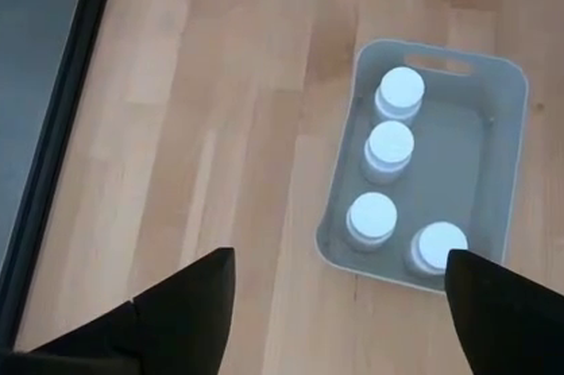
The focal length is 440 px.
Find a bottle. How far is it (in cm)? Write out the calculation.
Pixel: (387, 149)
Edge pixels: (365, 142), (407, 163)
Span in pixels = √((407 - 365)² + (163 - 142)²) = 47 px
True span ≈ 3.9 cm
Depth = focal length × true span / span in pixels = 440 × 3.9 / 47 = 36.5 cm
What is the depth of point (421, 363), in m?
0.381
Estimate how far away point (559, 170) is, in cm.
41.0
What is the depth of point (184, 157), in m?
0.452
